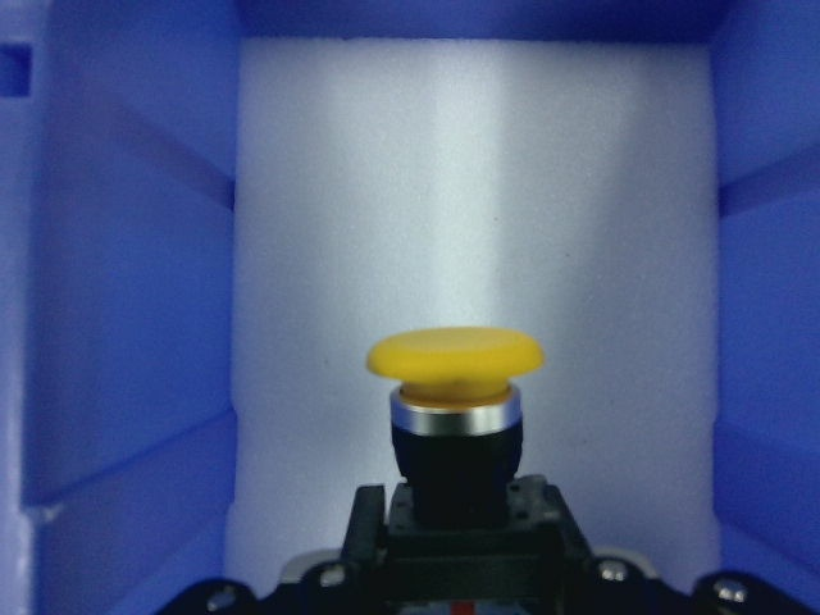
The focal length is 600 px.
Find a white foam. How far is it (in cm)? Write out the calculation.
Pixel: (474, 194)
Opposite edges: (233, 315), (715, 315)
Size in pixels = 715 - 233 = 482 px
Real size ~ 17.2 cm
Distance from the camera = focal length * real size / size in pixels = 600 * 17.2 / 482 = 21.4 cm
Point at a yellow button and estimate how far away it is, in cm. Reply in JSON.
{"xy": [455, 356], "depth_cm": 13.3}
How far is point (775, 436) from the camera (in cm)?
17.9
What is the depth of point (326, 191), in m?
0.216
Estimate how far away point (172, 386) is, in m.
0.165
